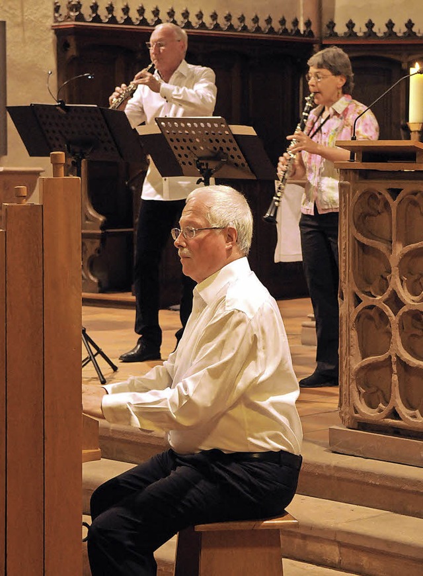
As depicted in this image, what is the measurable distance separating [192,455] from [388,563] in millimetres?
1372

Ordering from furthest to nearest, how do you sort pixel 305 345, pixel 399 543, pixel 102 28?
pixel 102 28, pixel 305 345, pixel 399 543

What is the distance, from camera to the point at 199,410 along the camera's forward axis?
5.19 meters

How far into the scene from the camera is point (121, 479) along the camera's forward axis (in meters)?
5.76

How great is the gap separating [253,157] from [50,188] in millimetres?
4960

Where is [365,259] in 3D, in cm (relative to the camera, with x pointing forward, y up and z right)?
(759, 11, 58)

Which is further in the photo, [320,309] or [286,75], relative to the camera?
[286,75]

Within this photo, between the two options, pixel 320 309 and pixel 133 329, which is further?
pixel 133 329

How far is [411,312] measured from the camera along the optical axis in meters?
7.35

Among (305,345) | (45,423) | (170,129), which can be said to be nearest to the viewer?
(45,423)

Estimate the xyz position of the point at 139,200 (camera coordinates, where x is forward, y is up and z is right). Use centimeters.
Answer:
(1591, 69, -56)

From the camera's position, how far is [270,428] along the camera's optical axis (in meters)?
5.41

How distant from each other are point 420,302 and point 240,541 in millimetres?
2055

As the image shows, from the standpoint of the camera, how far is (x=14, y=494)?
4.98 metres

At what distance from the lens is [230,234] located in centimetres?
561

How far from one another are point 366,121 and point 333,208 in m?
0.47

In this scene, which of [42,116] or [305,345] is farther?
[305,345]

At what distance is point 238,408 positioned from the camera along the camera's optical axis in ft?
17.5

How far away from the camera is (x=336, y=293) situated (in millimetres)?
9936

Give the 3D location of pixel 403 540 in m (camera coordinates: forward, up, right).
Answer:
(6.58, -0.82, 0.62)

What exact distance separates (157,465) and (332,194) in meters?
4.07

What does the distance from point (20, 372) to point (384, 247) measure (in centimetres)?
274

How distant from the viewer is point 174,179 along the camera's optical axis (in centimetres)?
1092
